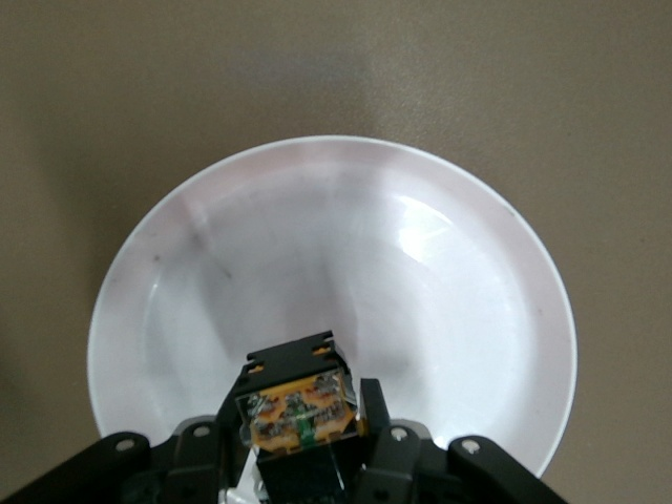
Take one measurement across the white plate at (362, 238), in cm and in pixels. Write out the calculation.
Actual size ≈ 17.6 cm
Edge pixels: (105, 278), (571, 315)
Apparent size = √((571 - 105)² + (315 - 278)²) = 467 px
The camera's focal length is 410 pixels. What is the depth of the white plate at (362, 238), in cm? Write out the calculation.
Depth = focal length · actual size / apparent size = 410 · 17.6 / 467 = 15.5 cm
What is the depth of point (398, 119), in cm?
15.2
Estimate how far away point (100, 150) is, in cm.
15.2
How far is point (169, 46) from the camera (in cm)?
14.6
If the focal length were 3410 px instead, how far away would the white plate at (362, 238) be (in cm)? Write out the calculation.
Depth = focal length · actual size / apparent size = 3410 · 17.6 / 467 = 128.5 cm
